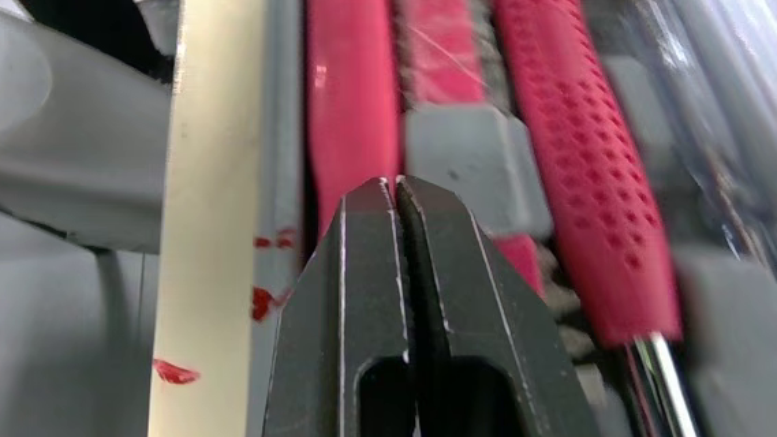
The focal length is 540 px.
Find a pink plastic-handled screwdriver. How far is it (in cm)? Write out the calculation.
Pixel: (611, 239)
Edge pixels: (555, 236), (657, 209)
Apparent size = √((657 - 555)² + (236 - 209)²) = 106 px
Actual size ≈ 2.1 cm
Depth = focal length · actual size / apparent size = 540 · 2.1 / 106 = 10.7 cm
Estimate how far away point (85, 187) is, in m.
0.266
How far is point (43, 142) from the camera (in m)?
0.249
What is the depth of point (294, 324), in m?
0.062
